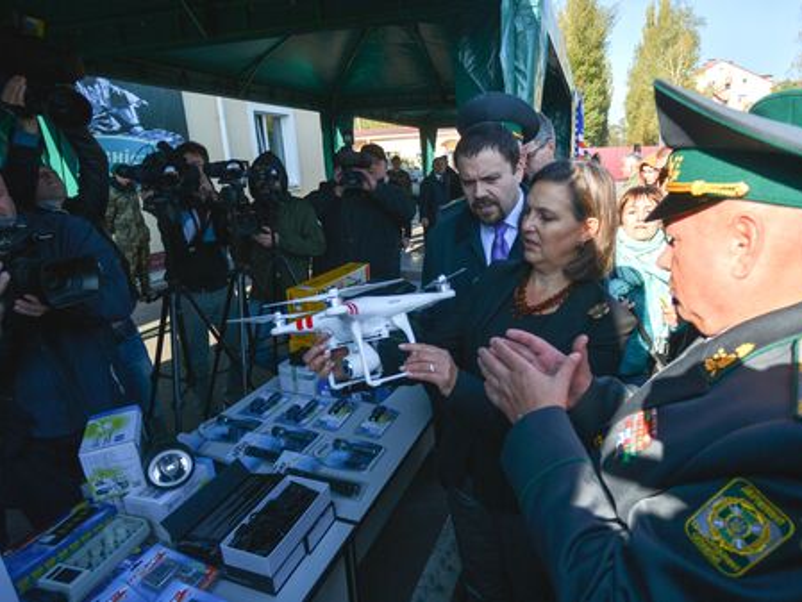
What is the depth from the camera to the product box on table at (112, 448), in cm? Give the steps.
Edges: (115, 409), (115, 504)
Real size across the view ≈ 35.6 cm
Size in pixels = 504 - 409 = 95 px
Focal length ≈ 450 px
Distance from the camera = focal length × real size / size in pixels = 450 × 35.6 / 95 = 168.6 cm
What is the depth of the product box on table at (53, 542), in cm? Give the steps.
Edges: (10, 577), (114, 507)
Real size across the view ≈ 41.8 cm
Size in pixels = √((114 - 10)² + (577 - 507)²) = 125 px
Distance from the camera = focal length × real size / size in pixels = 450 × 41.8 / 125 = 150.5 cm
